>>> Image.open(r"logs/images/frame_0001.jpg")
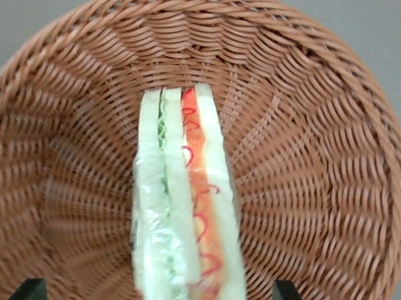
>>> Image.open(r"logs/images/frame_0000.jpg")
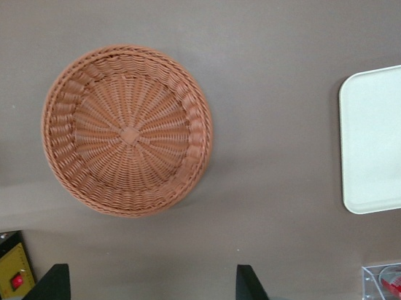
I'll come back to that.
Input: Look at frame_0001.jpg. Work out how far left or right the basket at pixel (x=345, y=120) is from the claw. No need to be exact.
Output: right by 0.11 m
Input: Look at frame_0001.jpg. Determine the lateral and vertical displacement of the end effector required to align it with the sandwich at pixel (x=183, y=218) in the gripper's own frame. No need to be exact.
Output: right by 0.01 m and up by 0.02 m
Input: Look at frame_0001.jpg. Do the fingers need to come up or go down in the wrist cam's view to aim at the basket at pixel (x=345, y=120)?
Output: up
